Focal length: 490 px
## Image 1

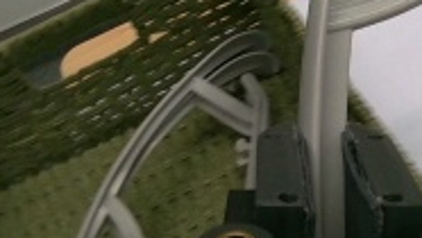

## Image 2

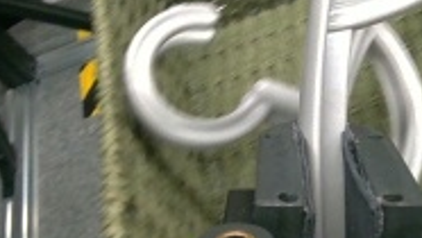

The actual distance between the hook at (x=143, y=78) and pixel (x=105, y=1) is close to 4.1 cm.
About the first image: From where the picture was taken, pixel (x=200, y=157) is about 35.8 cm away.
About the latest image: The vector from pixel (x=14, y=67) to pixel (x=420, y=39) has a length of 120.1 cm.
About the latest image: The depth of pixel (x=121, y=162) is 17.2 cm.
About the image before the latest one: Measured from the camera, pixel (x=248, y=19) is 36.3 cm away.
